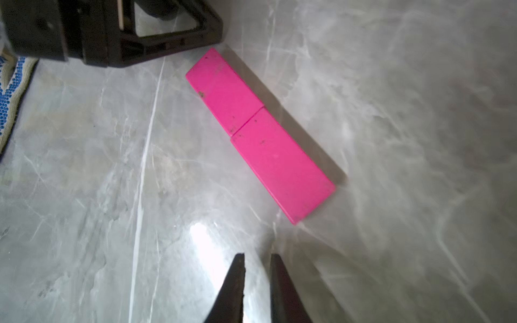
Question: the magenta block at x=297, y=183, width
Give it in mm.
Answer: The magenta block at x=297, y=183: about 28 mm.

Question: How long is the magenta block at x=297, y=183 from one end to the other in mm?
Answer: 118 mm, roughly.

